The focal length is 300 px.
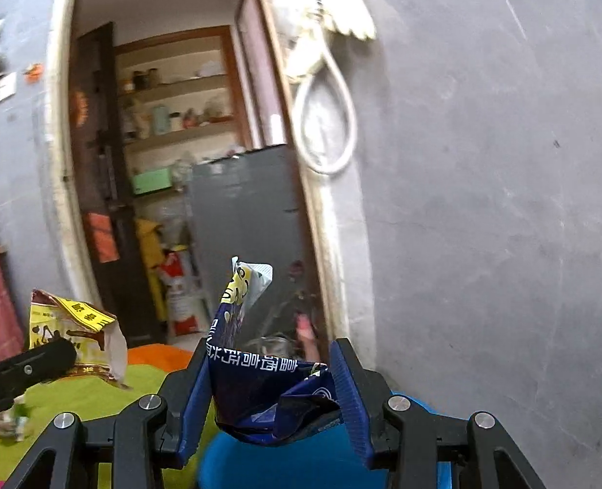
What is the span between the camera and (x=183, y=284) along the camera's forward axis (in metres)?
1.586

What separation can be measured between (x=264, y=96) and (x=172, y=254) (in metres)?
1.090

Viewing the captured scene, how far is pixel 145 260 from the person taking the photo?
1.536 metres

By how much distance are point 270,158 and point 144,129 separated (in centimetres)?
119.3

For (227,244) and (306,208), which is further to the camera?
(227,244)

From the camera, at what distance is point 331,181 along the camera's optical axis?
84.7 cm

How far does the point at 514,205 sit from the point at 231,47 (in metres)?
2.157

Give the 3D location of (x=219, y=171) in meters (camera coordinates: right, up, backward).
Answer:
(-0.310, 0.284, -1.105)

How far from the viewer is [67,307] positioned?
128 mm

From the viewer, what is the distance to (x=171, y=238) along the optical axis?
168.1 centimetres

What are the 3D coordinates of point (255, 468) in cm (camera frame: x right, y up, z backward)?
(-5.3, -29.3, -31.1)

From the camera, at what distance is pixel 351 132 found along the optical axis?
74.3cm

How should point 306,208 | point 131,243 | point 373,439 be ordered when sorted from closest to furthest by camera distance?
point 373,439 < point 306,208 < point 131,243

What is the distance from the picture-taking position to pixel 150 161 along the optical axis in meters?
1.829

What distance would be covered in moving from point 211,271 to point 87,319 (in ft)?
3.364

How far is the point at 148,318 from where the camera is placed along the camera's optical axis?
146.1 cm

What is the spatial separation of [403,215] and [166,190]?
1558 millimetres

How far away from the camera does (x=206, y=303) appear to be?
5.415 ft

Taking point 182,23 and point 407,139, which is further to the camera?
point 182,23

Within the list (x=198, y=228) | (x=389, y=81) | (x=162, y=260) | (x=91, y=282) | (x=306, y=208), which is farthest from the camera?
(x=162, y=260)

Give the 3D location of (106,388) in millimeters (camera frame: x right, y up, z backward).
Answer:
(-210, -156, -249)

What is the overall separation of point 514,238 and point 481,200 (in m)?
0.093

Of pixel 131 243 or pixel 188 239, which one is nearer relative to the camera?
pixel 131 243
